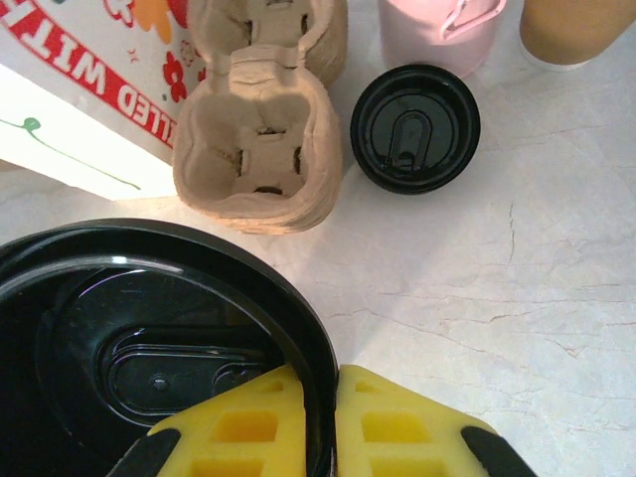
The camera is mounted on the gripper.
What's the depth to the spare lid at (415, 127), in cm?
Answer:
29.0 centimeters from the camera.
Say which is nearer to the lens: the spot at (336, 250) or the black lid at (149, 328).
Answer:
the black lid at (149, 328)
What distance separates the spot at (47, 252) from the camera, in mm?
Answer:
Roughly 74 millimeters from the viewpoint.
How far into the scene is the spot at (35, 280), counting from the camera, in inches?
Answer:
That's 3.0 inches.
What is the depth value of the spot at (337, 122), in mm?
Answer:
I'd say 256 millimeters.
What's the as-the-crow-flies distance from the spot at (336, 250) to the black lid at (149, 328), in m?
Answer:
Looks like 0.223 meters.
